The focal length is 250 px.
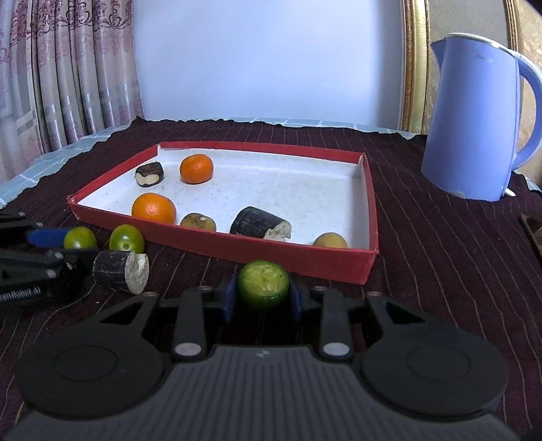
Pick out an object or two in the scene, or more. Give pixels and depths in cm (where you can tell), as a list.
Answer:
- blue kettle [474, 122]
- cut green fruit [263, 282]: 12.7 cm
- dark striped cloth [440, 271]: 16.6 cm
- curtain [68, 68]

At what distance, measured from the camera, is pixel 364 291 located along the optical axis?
161mm

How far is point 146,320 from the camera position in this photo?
6.6 centimetres

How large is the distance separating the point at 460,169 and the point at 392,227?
0.160 m

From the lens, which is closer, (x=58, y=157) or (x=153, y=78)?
(x=58, y=157)

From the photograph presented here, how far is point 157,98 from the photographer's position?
1.082 metres

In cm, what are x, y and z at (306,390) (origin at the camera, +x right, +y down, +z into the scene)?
(0.9, 3.6, 4.3)

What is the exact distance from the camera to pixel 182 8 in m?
0.778

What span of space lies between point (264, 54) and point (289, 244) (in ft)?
2.880

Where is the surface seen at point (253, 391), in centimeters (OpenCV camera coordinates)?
(-0.2, 3.6, 4.3)

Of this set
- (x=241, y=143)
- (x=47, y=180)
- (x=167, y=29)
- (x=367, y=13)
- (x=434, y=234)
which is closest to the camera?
(x=434, y=234)

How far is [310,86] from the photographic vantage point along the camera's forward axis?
2.603ft

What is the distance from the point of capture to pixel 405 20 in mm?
453

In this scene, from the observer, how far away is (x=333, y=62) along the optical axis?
2.337 feet

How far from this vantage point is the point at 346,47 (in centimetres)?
66.4

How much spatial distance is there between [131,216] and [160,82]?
3.678ft

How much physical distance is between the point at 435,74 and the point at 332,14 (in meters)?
0.389

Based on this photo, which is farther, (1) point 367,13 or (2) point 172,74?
(2) point 172,74
